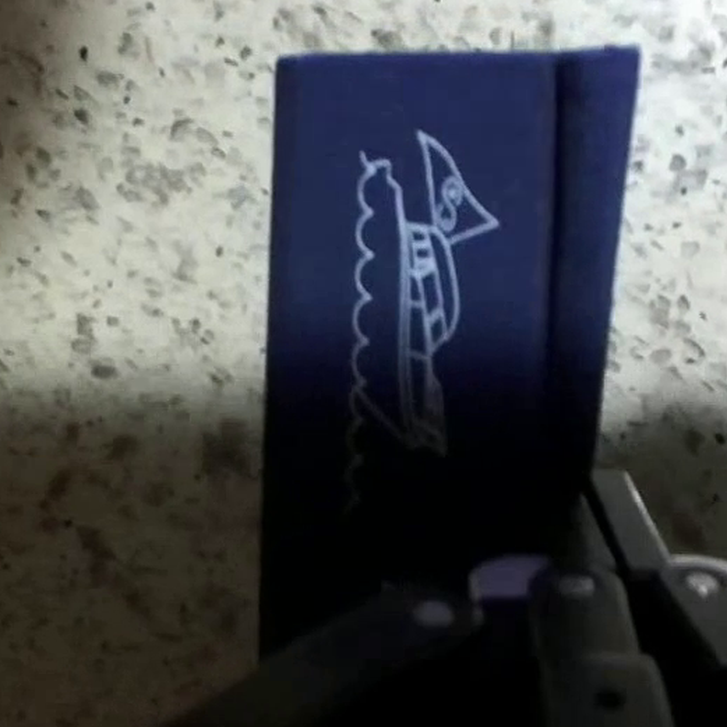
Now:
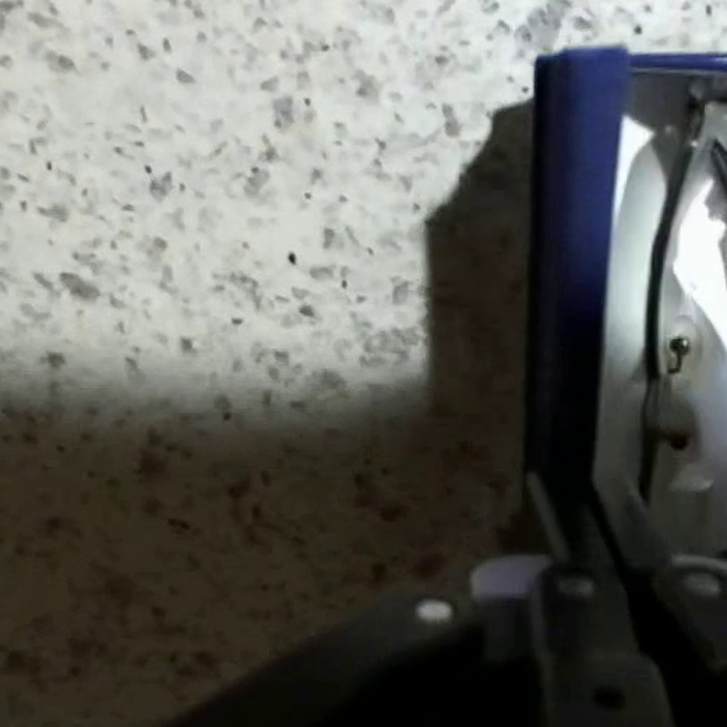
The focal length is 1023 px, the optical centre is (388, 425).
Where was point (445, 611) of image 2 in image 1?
on the gripper
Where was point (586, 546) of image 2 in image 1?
on the gripper
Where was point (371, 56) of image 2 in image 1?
out of view
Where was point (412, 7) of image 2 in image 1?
out of view
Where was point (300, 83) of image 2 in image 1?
out of view
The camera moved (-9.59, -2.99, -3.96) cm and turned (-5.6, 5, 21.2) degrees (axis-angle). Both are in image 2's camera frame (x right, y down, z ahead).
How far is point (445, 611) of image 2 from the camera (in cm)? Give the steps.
Same point in image 1: it moves with the camera, so can't triangulate
Estimated depth ≈ 12.0 cm
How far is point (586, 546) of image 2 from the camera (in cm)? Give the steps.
Same point in image 1: it moves with the camera, so can't triangulate
Estimated depth ≈ 14.1 cm
